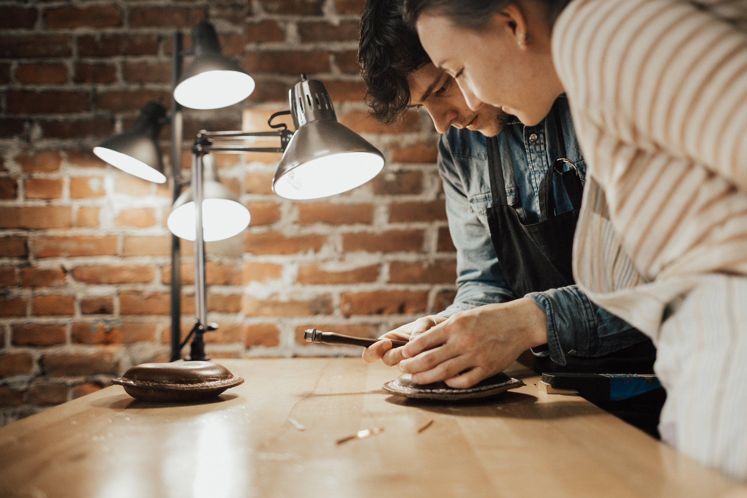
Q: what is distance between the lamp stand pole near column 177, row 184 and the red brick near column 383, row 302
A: 492 mm.
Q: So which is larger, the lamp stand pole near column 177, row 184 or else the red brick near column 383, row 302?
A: The lamp stand pole.
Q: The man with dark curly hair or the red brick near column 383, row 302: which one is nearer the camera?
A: The man with dark curly hair.
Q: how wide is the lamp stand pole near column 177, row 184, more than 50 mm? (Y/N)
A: N.
